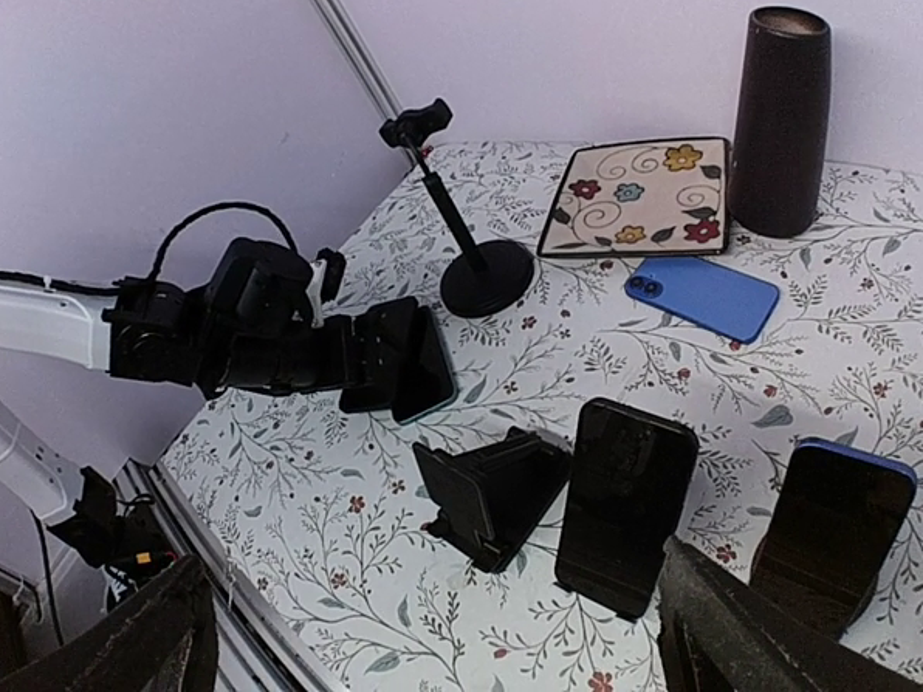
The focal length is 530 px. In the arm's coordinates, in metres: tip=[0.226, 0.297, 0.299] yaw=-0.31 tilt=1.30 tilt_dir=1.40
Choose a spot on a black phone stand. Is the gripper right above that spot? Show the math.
Black phone stand: pixel (474, 520)
Going straight down, the gripper lands at: (631, 685)
Offset right in the image ≈ -0.080 m
Offset up in the image ≈ 0.126 m
Image right, in the arm's axes = (cos(yaw), sin(yaw)) = (cos(-0.31), sin(-0.31)) = (0.952, -0.305)
Image up, in the arm's axes = (-sin(yaw), cos(yaw)) = (0.305, 0.952)
Move = offset right * image right + offset up * image up = -0.080 * (0.952, -0.305) + 0.126 * (0.305, 0.952) = (-0.038, 0.144) m
Target = tip + move = (0.226, 0.297) + (-0.038, 0.144) = (0.188, 0.441) m
Distance to move = sqrt((-0.038)^2 + 0.144^2) = 0.149 m
Lined up (within 0.02 m)? 0.149 >= 0.02, so no
